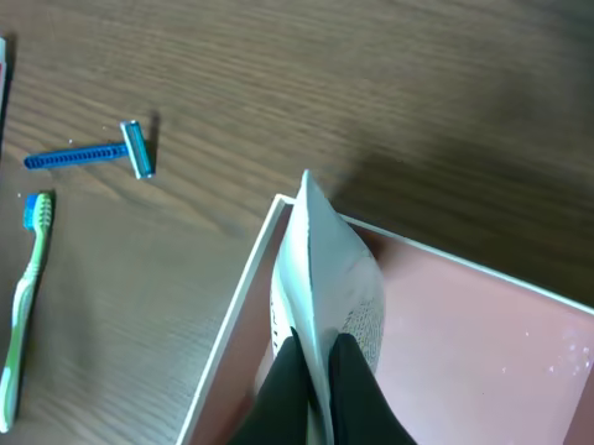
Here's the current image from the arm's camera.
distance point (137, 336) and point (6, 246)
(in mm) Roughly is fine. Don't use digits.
one hundred forty-five millimetres
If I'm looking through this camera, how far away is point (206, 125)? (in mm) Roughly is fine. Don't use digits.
three hundred nine millimetres
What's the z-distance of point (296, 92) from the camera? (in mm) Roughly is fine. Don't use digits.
two hundred ninety-two millimetres
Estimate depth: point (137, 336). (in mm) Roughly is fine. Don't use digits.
three hundred five millimetres
